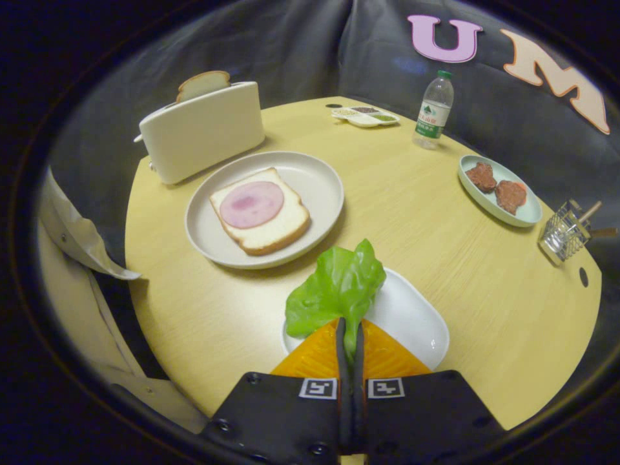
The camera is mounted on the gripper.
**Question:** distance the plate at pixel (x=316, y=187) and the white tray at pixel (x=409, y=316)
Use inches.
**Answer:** 8.6 inches

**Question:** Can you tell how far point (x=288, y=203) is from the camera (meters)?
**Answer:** 0.253 meters

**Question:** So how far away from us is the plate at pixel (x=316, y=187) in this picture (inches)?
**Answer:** 11.3 inches

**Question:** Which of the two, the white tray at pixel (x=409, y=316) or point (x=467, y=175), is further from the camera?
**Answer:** point (x=467, y=175)

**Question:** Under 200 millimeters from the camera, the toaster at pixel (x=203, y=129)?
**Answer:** no

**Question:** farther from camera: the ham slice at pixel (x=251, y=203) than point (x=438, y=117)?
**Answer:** no

